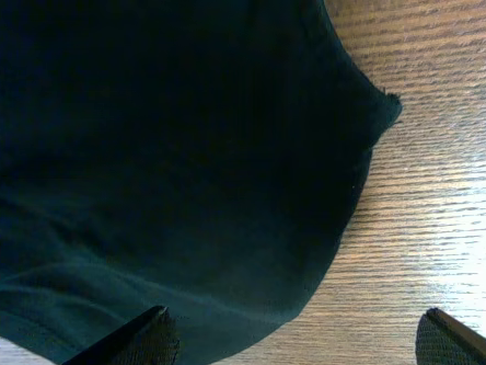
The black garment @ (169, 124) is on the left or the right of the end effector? left
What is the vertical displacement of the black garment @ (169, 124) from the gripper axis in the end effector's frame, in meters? up: 0.044
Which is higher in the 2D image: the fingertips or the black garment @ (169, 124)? the black garment @ (169, 124)
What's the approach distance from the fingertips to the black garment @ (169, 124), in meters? 0.043
